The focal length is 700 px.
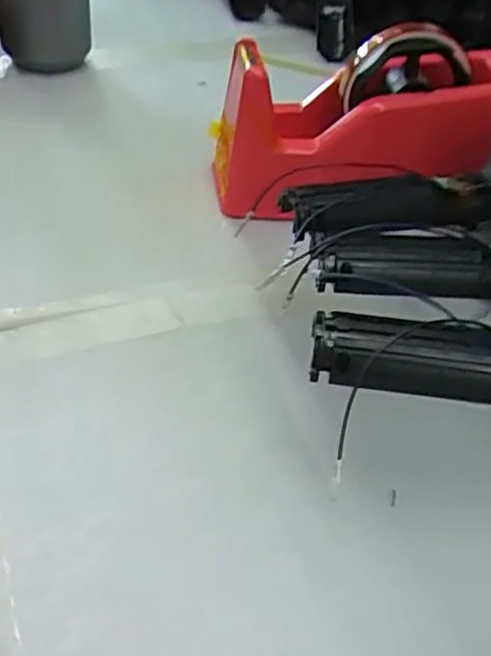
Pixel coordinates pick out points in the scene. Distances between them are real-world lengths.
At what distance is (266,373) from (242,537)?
0.308 ft

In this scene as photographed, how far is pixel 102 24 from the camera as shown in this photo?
2.174 feet

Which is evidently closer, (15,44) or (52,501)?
(52,501)

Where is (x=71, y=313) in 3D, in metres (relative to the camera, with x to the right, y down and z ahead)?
(-0.094, -0.008, 0.380)

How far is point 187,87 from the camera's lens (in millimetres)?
610

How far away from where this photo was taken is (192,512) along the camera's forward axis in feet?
0.978

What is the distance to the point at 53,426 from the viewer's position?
1.065 feet

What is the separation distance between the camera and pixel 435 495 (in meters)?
0.311

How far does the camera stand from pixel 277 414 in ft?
1.115

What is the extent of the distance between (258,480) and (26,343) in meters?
0.142

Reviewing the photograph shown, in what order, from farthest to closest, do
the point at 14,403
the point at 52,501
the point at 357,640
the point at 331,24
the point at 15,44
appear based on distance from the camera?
the point at 331,24 > the point at 15,44 > the point at 14,403 > the point at 52,501 > the point at 357,640

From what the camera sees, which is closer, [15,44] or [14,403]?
[14,403]

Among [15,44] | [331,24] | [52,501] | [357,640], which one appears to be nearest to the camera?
[357,640]

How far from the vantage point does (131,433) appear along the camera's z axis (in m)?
0.321

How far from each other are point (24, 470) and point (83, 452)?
26 millimetres

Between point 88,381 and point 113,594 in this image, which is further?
point 88,381

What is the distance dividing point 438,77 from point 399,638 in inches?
13.96

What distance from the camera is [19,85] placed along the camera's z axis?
593mm

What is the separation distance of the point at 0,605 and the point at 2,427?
0.088m

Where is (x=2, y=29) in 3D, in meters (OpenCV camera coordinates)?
(-0.202, -0.249, 0.587)

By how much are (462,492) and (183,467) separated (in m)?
0.126

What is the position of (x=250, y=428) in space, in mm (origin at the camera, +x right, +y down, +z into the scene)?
(2, 48, 332)

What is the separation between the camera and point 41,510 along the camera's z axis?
0.289 meters
